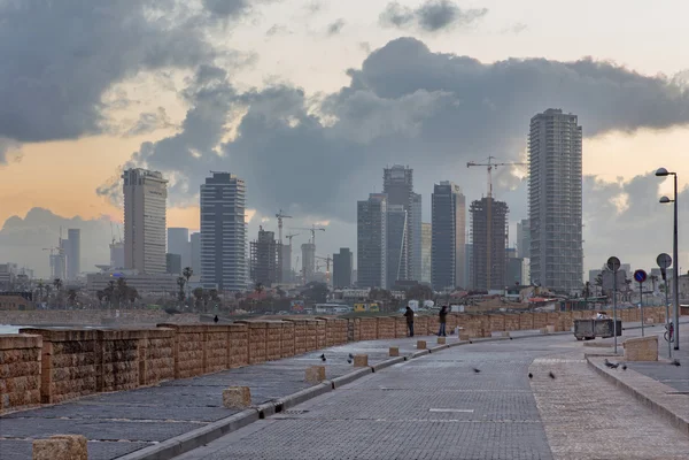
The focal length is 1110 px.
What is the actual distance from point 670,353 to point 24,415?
954 inches

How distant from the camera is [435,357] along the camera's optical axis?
40.3m

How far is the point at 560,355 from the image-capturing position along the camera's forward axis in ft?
134

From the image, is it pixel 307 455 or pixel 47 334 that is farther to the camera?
pixel 47 334

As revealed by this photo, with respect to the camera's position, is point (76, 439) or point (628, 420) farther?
point (628, 420)

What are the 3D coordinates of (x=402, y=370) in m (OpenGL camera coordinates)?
(1.68, -4.08, -32.03)

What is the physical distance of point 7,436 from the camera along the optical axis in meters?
14.0

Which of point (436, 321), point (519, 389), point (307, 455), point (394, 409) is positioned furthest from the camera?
point (436, 321)

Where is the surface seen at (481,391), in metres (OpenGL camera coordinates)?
(2.96, -3.48, -23.86)

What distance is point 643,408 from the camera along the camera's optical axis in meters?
19.4

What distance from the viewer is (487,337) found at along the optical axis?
6166 centimetres

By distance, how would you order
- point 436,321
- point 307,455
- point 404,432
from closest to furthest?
point 307,455 < point 404,432 < point 436,321

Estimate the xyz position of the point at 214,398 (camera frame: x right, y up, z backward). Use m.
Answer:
(-2.41, -3.11, -20.44)

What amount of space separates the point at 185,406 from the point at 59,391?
2151mm

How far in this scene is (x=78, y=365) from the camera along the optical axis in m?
19.6

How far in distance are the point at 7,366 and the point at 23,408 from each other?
1.15 metres

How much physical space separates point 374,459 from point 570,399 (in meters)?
9.74

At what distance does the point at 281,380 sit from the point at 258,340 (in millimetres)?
7334

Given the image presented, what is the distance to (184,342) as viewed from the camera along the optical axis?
25.5 meters

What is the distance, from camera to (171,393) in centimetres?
2120

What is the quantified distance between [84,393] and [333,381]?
703cm

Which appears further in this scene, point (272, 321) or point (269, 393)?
point (272, 321)

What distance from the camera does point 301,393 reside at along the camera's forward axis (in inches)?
854
